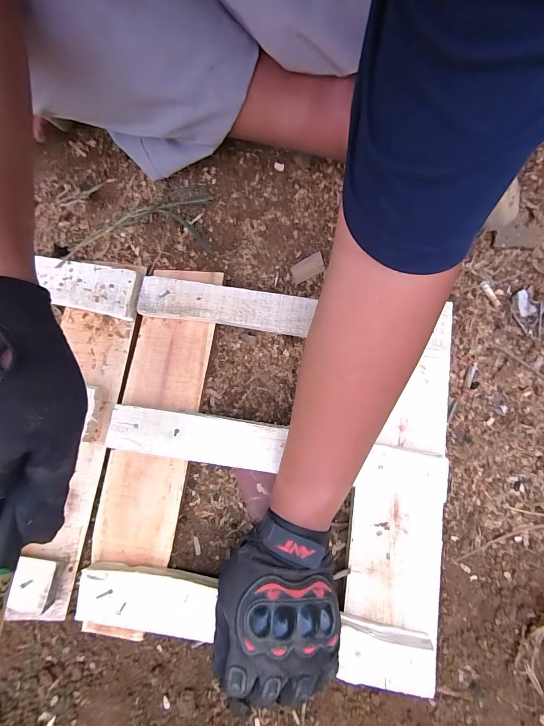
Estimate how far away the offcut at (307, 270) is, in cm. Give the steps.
Endpoints: (291, 277), (323, 260)
Actual size ≈ 4.4 cm
Size in the image = sqrt((323 - 291)^2 + (277 - 260)^2) = 36 px
Focal length ≈ 340 px
Distance from the camera = focal length * actual size / size in the image = 340 * 4.4 / 36 = 41.6 cm
